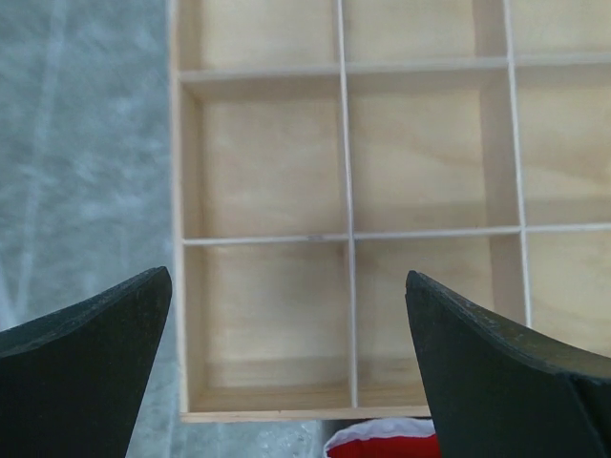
How much distance separates the camera from the spot at pixel (x=456, y=226)?
1. 16.2 cm
2. 30.2 cm
2. 30.2 cm

Estimate the camera's range to the spot at pixel (x=598, y=326).
1. 30.1 cm
2. 44.8 cm
1. 30.1 cm

Give the depth of the spot at pixel (x=309, y=78) relative to the camera.
1. 52.7 cm
2. 28.9 cm
2. 28.9 cm

I'd like the distance from the camera to the spot at pixel (x=369, y=254).
1. 12.1 cm
2. 30.3 cm
3. 19.2 cm
2. 30.3 cm

At what distance from the camera does the spot at pixel (x=36, y=218) appear?
1. 60.7 cm
2. 30.6 cm
2. 30.6 cm

how far is the spot at pixel (x=530, y=344) from the spot at pixel (x=323, y=378) in real life
1. 23.6 cm
2. 11.3 cm
1. 23.6 cm

Work out how far the spot at pixel (x=323, y=378) is from the camera's viewpoint.
1. 54.1 cm
2. 97.1 cm
3. 174.5 cm
4. 30.1 cm
4. 30.1 cm

What's the length of the vector from the spot at pixel (x=598, y=326) to the spot at pixel (x=456, y=226)?
1. 24.2 cm
2. 12.8 cm
2. 12.8 cm

